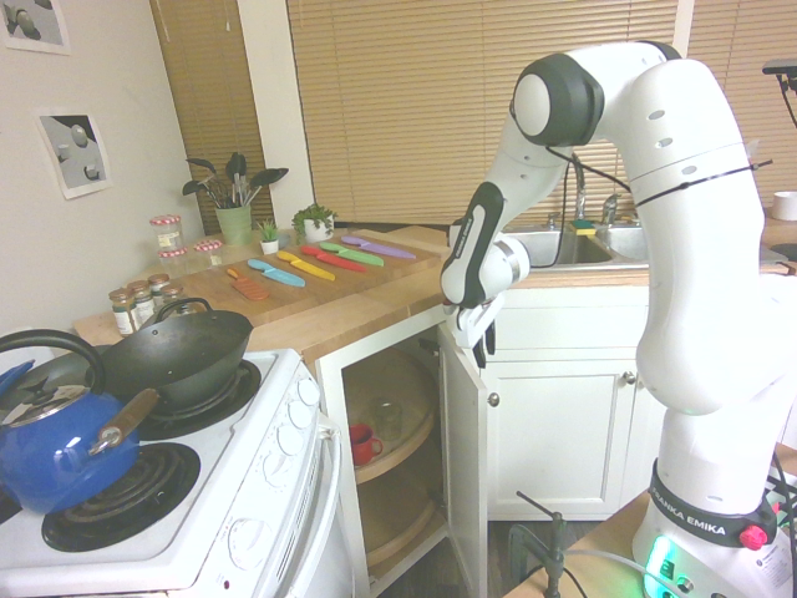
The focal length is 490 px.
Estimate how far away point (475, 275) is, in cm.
85.2
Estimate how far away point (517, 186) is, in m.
0.748
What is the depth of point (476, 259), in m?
0.831
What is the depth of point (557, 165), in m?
0.726
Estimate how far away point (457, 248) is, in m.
0.857
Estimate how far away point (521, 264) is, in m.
0.915
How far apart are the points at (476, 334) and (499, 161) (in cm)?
40.4
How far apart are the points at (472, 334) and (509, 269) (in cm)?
18.6
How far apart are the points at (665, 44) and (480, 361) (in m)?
0.699
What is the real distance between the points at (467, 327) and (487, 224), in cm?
28.3
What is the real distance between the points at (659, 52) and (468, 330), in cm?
58.3
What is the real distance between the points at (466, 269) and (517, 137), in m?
0.239
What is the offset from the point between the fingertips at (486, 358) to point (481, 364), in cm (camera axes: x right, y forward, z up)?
-1.7, -3.3, -1.0
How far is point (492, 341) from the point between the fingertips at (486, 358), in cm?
4.0
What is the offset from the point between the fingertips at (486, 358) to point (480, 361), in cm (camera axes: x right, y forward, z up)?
-2.1, -3.6, -0.4
